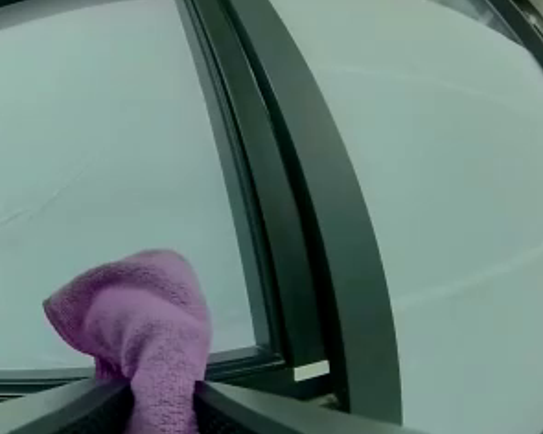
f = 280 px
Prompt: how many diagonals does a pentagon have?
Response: a pentagon has five diagonals.

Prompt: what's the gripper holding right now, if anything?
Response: a purple cloth

Prompt: How far away from the viewer does pixel (127, 166) sit, in m? Roughly is fine. Digits only.
Response: 0.32

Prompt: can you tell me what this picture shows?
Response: a gripper is holding a fuzzy purple cloth near a pale panel with a dark frame, with another pale surface off to the right.

Prompt: Need the camera-distance difference: pixel (234, 45) minus the cloth at (148, 381). Give it in m. Roughly is fine. Digits only.
Response: 0.23

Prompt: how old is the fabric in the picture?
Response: can't tell from a photo

Prompt: What distance is pixel (310, 37) from the camera at, in m? Roughly is fine. Digits only.
Response: 0.49

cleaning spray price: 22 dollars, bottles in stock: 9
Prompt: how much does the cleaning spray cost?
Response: the cleaning spray costs 22 dollars.

